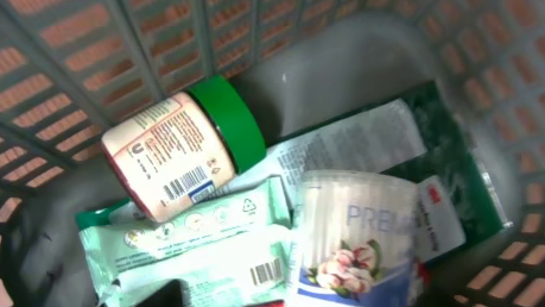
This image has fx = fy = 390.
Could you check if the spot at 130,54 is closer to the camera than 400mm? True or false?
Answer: True.
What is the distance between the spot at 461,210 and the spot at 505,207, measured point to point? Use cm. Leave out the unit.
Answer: 4.1
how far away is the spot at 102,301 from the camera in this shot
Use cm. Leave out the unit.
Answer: 24.1
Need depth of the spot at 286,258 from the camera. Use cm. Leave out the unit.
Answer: 26.3
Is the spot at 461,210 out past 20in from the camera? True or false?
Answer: False.
